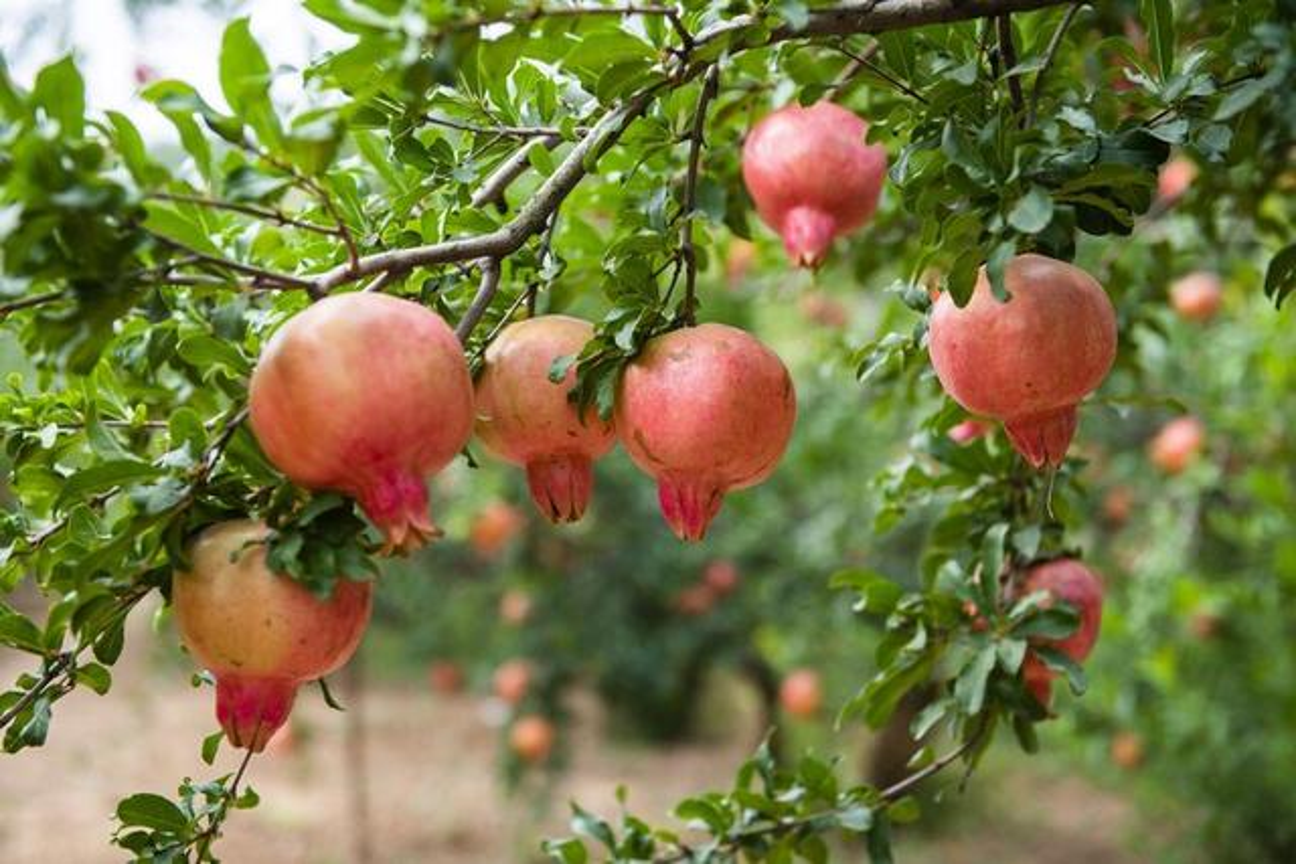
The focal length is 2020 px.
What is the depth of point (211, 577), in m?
0.832
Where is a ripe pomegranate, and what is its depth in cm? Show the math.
Pixel: (365, 405)
Endpoints: (318, 302), (426, 541)
Apparent size = √((426 − 318)² + (541 − 302)²) = 262 px
Physical size ≈ 10.2 cm
Distance = focal length × physical size ÷ apparent size = 2020 × 10.2 ÷ 262 = 78.6 cm
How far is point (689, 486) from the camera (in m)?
0.904
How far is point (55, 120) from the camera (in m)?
0.795
